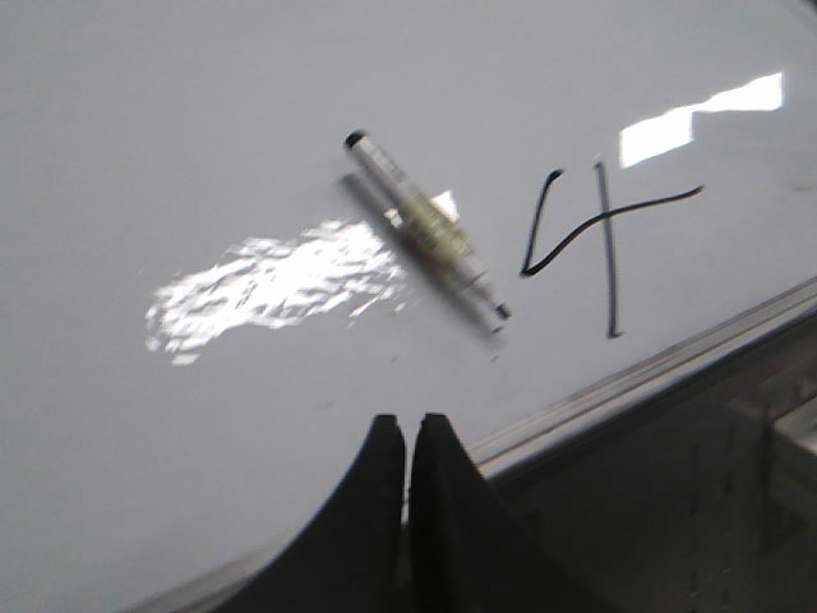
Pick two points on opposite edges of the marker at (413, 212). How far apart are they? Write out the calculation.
Actual size ~ 12.7 cm
Edge pixels: (344, 142), (510, 310)
Size in pixels = sqrt((510 - 344)**2 + (310 - 142)**2) = 236 px
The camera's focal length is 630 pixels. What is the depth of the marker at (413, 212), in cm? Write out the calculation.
Distance from the camera = focal length * actual size / size in pixels = 630 * 12.7 / 236 = 33.9 cm
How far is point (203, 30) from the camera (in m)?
0.368
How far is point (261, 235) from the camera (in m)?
0.319
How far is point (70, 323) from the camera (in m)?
0.277
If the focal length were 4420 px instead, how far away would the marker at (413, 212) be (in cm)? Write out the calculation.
Distance from the camera = focal length * actual size / size in pixels = 4420 * 12.7 / 236 = 237.9 cm
